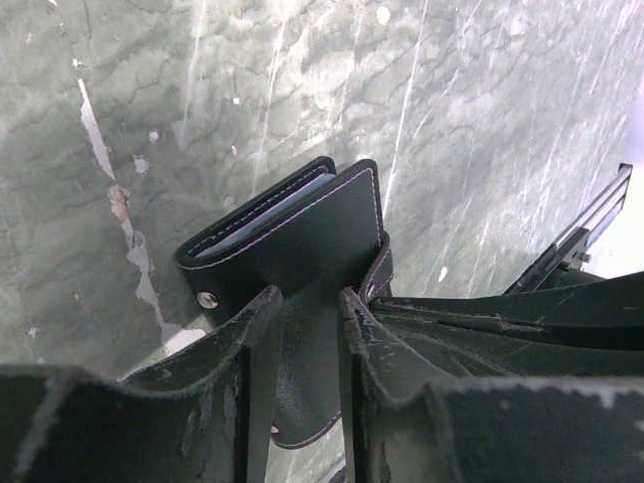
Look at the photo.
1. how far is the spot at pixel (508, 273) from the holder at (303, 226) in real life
27.2 centimetres
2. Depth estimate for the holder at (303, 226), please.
14.9 centimetres
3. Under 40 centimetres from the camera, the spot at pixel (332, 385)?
yes
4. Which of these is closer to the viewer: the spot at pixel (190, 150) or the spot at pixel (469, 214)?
the spot at pixel (190, 150)
